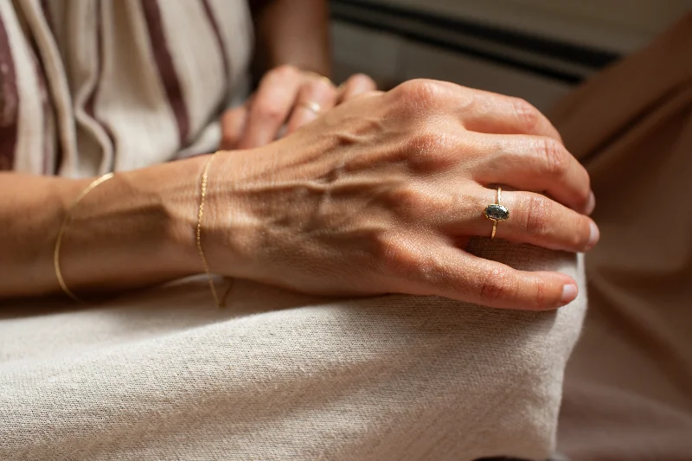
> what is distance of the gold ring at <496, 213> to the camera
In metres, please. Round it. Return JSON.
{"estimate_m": 0.32}
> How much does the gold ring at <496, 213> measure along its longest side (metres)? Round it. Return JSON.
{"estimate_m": 0.02}
